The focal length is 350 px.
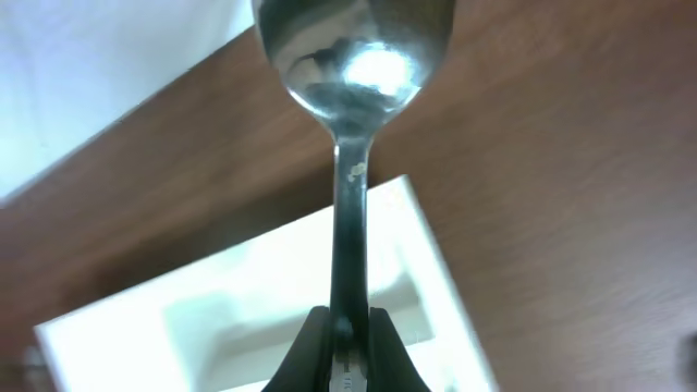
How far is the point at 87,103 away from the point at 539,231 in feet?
1.38

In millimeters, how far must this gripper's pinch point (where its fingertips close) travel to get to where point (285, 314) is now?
263

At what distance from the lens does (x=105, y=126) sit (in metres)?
0.39

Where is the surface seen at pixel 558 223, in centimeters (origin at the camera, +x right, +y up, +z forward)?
(15.6, -2.1, 25.8)

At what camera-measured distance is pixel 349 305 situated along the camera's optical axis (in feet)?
0.28

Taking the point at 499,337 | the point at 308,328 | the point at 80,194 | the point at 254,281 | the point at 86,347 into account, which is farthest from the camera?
the point at 80,194

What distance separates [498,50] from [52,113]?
1.317 ft

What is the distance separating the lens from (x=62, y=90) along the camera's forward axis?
31.1cm

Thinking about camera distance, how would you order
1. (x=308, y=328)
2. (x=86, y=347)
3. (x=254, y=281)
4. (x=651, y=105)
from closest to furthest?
(x=308, y=328) < (x=651, y=105) < (x=254, y=281) < (x=86, y=347)

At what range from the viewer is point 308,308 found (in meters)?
0.33

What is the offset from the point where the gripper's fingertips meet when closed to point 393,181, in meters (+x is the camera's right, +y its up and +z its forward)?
(0.033, 0.044, 0.149)

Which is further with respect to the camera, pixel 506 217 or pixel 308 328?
pixel 506 217

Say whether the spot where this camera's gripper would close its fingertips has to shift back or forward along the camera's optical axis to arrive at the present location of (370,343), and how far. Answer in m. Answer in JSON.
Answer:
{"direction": "back", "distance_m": 0.022}

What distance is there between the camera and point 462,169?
277mm

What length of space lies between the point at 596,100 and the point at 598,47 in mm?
36

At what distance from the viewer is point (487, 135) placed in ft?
0.88

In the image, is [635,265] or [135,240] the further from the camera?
[135,240]

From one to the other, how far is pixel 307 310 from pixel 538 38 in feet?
0.96

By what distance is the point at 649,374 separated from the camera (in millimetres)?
248

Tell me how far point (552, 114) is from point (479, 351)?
19.2cm

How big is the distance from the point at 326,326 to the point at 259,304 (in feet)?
0.95

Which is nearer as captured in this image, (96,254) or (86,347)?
(86,347)

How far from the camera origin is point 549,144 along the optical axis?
25.5 cm

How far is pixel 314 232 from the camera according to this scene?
270 millimetres

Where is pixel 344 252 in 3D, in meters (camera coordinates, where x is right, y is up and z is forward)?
(0.000, -0.014, 0.085)

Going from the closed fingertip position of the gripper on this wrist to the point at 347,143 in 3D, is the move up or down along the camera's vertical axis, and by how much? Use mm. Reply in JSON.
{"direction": "up", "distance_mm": 47}

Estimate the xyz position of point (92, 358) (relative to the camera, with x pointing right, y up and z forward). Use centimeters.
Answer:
(-28.1, -18.2, 38.7)
